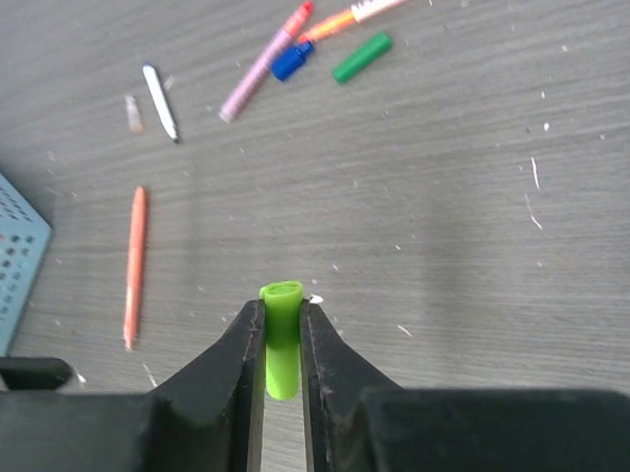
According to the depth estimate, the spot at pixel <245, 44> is 37.1 centimeters from the camera.
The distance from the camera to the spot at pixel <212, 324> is 36.1 centimeters.
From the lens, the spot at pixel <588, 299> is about 23.9 centimeters away.
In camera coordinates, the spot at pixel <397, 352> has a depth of 28.6 centimeters.
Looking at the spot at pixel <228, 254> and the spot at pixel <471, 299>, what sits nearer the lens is the spot at pixel <471, 299>.
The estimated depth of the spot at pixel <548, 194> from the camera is 25.3 centimeters.
